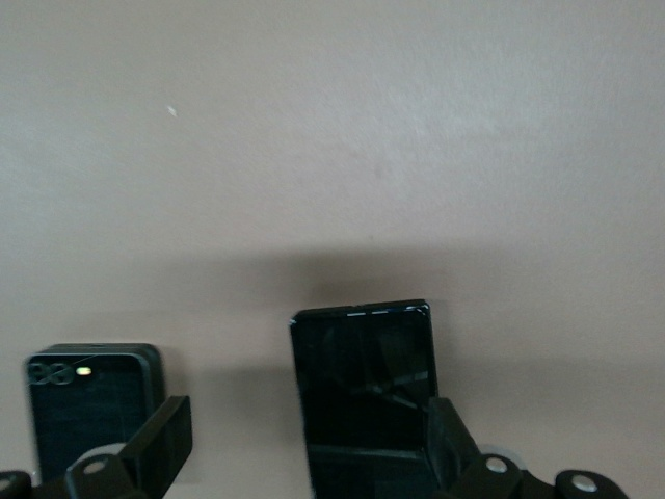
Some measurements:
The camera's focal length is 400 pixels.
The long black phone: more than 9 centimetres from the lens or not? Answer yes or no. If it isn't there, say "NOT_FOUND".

yes

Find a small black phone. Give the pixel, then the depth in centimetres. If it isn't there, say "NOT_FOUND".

(91,408), 22 centimetres

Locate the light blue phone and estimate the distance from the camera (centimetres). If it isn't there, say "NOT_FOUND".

NOT_FOUND

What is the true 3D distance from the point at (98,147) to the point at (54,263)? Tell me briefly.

From the point at (98,147) to the point at (54,263) it is 7 centimetres.

